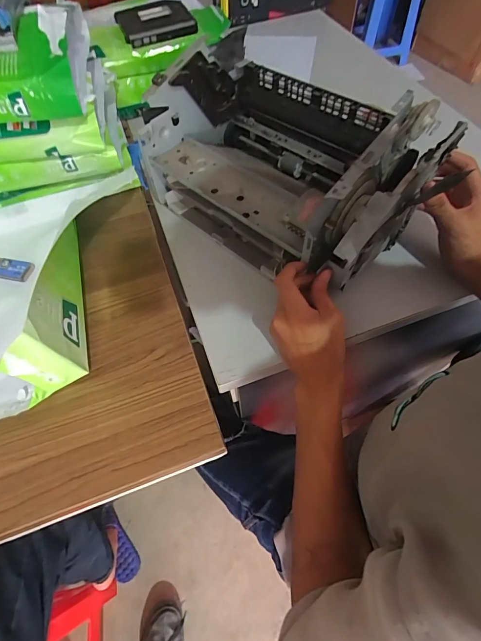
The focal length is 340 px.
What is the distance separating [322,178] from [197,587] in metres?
1.037

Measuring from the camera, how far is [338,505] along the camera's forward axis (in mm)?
329

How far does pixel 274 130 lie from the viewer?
522mm

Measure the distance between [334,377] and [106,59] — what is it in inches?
27.75

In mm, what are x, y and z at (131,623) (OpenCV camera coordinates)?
(-284, 787, 916)

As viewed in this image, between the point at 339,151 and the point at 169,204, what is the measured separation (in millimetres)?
265

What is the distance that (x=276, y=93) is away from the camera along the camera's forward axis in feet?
1.644

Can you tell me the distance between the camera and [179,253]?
0.511 meters

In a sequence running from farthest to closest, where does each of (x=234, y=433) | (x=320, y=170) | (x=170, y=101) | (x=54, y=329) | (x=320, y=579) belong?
(x=234, y=433) > (x=320, y=170) > (x=170, y=101) > (x=54, y=329) > (x=320, y=579)

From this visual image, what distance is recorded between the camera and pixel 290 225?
0.375m

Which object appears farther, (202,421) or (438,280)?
(438,280)

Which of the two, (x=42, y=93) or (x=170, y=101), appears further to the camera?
(x=170, y=101)

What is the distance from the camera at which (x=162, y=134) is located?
1.560 feet

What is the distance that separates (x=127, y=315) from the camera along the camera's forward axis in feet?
1.513

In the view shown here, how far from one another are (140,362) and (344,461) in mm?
255

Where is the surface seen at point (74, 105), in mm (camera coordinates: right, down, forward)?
(-215, -279, 425)

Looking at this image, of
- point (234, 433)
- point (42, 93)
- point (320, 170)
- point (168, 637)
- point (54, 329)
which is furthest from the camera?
point (168, 637)

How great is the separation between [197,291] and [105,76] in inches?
18.00

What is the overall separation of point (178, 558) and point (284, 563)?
622 mm

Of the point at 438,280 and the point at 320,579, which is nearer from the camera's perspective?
the point at 320,579

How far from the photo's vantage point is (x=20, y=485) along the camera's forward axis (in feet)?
1.192

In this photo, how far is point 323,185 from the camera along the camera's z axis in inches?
20.54

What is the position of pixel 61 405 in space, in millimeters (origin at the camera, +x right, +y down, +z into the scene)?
(-212, 100, 404)
